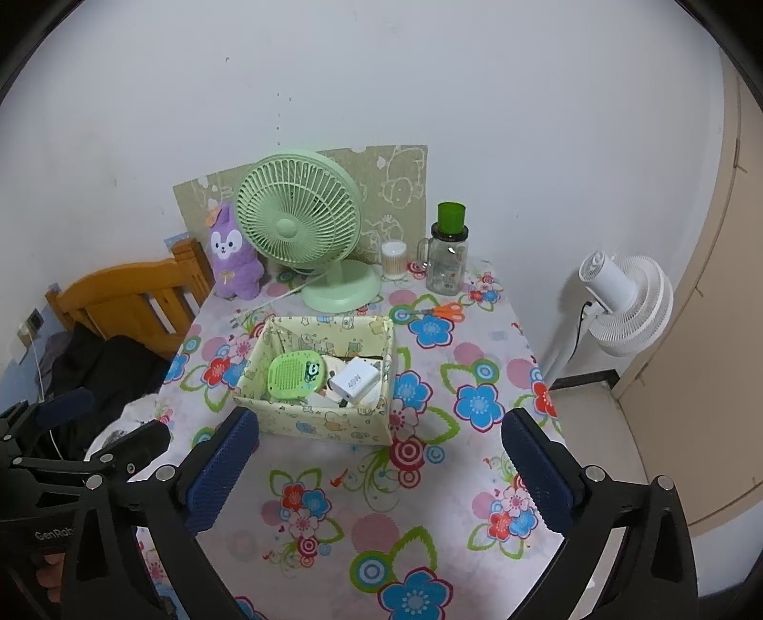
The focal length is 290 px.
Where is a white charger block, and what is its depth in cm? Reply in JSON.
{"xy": [358, 375], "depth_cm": 40.9}
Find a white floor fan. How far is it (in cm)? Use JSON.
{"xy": [629, 315], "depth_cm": 54.3}
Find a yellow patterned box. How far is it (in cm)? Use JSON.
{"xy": [343, 336], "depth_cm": 45.0}
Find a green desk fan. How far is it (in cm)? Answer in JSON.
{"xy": [298, 203], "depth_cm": 38.5}
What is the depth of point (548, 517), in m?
0.067
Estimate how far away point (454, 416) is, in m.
0.414
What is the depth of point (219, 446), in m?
0.082
